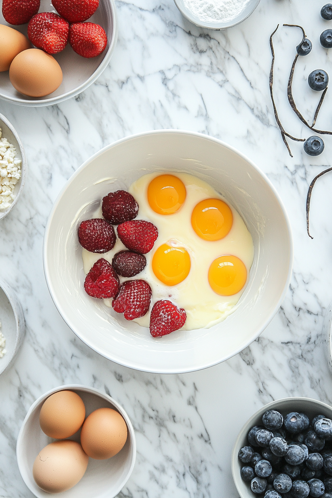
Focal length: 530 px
Checking: how far is the vanilla bean pod located at (272, 99) from my camera right now in m? 0.560
Tell me how far it is between the white ceramic bowl located at (123, 176) and the fresh strawberry located at (48, 32). Use m. 0.156
What's the camera's distance to the fresh strawberry located at (48, 32) in m? 0.518
Quick one: depth of the brown egg located at (59, 466) in m? 0.507
If I'm looking through this camera, how far away is pixel (182, 193) in m? 0.551
depth of the white ceramic bowl located at (123, 176)
Use m. 0.537
what depth is pixel (9, 322) at
Use m. 0.554
What's the depth of pixel (188, 140) in this frame in m? 0.508
